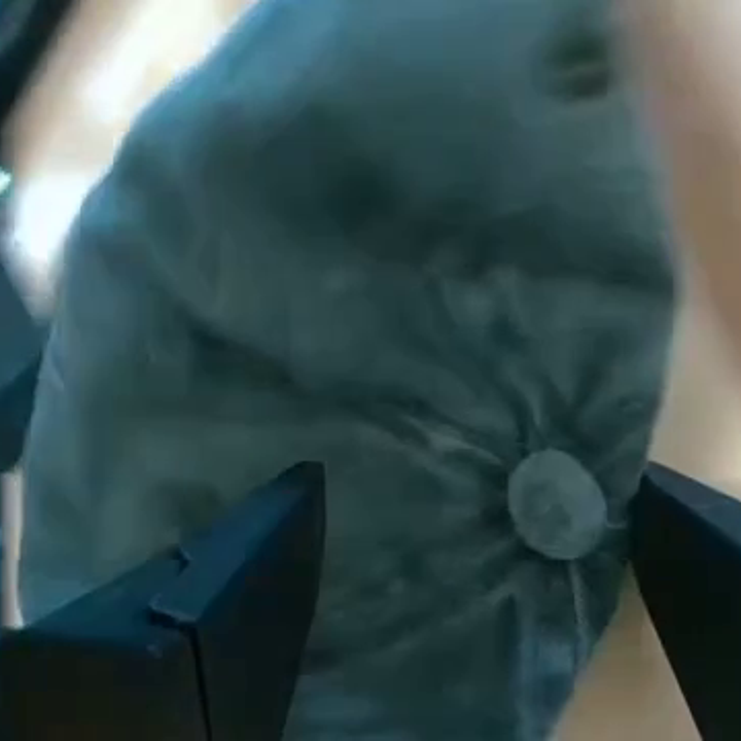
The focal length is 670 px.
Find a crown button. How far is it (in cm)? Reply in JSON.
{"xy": [554, 501], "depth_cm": 10.8}
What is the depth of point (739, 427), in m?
0.101
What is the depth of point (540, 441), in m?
0.111
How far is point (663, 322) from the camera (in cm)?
10.8
